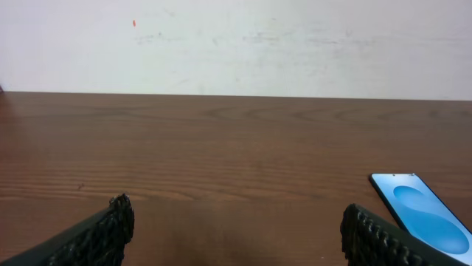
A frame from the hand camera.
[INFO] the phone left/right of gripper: Right.
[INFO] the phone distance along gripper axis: 15.2 cm.
